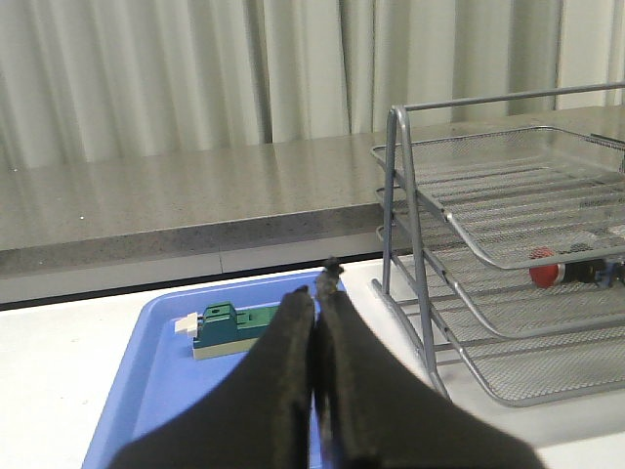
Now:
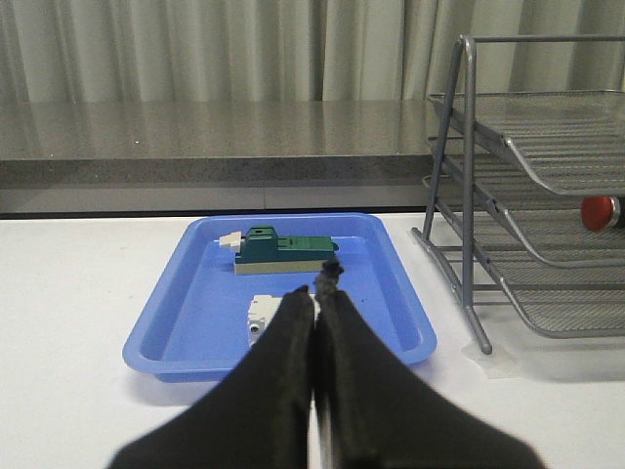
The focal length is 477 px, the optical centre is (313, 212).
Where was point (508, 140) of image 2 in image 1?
[448, 214]
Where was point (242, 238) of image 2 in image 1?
[199, 320]
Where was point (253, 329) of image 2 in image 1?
hidden
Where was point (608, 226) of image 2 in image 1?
[556, 281]
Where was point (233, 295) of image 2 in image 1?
[194, 386]
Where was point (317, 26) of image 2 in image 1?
[259, 71]
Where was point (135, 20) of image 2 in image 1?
[71, 81]
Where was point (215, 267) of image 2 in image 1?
[173, 354]
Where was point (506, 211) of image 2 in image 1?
[456, 284]
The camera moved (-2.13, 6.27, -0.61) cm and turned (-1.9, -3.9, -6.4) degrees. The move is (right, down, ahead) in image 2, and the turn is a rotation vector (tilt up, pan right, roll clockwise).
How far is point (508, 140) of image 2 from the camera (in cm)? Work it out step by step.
In image 1: (448, 214)
Lens distortion: small
Without the rotation = (448, 214) rotated by (1.9, 3.9, 6.4) degrees = (484, 215)
Disparity in y = 215 - 140 = 75 px
Pixels from centre = 215 - 212 = 3 px
Depth = (focal length · move down - pixels from centre · move ahead) / disparity = (477 · 6.27 - 3 · (-0.61)) / 75 = (2990.79 - (-1.83)) / 75 = 2992.62 / 75 = 39.9 cm
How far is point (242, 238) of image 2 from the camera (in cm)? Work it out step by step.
In image 1: (199, 320)
Lens distortion: small
Without the rotation = (199, 320) rotated by (1.9, 3.9, 6.4) degrees = (223, 291)
Disparity in y = 291 - 238 = 53 px
Pixels from centre = 291 - 212 = 79 px
Depth = (focal length · move down - pixels from centre · move ahead) / disparity = (477 · 6.27 - 79 · (-0.61)) / 53 = (2990.79 - (-48.19)) / 53 = 3038.98 / 53 = 57.3 cm
